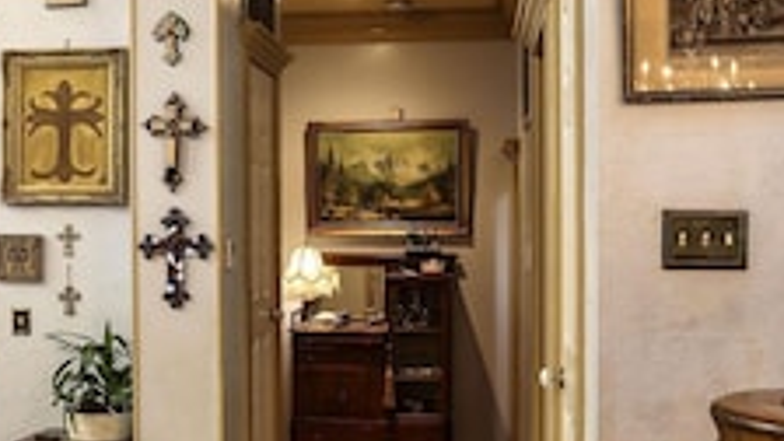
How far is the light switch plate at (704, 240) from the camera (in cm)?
202.0
